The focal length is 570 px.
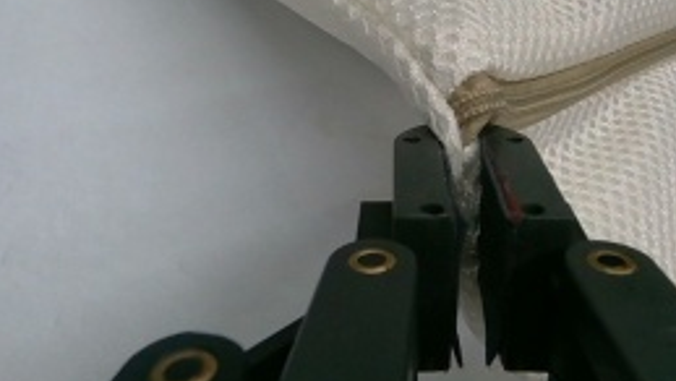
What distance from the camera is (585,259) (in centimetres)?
7.1

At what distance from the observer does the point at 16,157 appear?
0.142 meters

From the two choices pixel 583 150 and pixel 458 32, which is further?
pixel 583 150

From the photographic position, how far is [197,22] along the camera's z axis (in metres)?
0.183

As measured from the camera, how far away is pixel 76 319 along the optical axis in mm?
125

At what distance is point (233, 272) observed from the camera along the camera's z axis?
13.7 cm

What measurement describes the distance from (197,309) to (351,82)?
0.090 m

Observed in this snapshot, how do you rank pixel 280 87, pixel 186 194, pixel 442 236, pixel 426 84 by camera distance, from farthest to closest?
pixel 280 87
pixel 186 194
pixel 426 84
pixel 442 236

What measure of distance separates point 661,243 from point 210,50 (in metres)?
0.143

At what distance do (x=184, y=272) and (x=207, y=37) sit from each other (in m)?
0.081

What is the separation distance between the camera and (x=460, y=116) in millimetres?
114

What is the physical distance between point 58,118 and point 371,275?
11.3 centimetres

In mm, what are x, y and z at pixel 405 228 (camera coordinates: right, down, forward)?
(10, 5, 80)

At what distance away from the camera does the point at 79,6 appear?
0.174 metres

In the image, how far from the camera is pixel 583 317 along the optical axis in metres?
0.065

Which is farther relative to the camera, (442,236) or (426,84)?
(426,84)

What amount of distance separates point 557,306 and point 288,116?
11.2 cm

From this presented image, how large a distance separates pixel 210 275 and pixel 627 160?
11.8 centimetres

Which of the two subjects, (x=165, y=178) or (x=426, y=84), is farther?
(x=165, y=178)

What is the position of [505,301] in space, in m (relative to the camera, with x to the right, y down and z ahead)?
(0.024, 0.016, 0.079)

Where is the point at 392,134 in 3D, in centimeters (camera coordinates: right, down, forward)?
(1.8, -1.8, 17.8)

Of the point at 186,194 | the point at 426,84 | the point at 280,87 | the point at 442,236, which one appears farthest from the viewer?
the point at 280,87

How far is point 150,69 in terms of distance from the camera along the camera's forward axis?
6.61 inches
